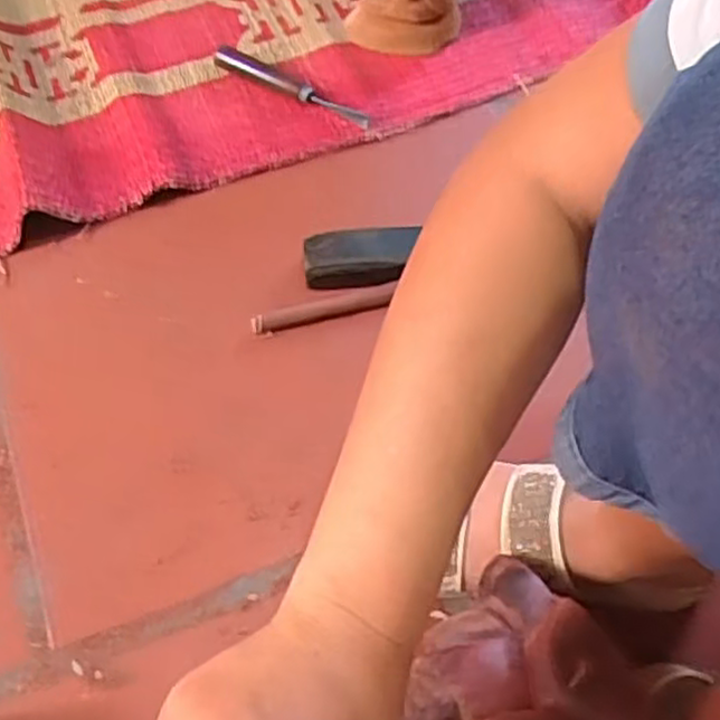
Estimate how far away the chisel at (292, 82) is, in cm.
75.5
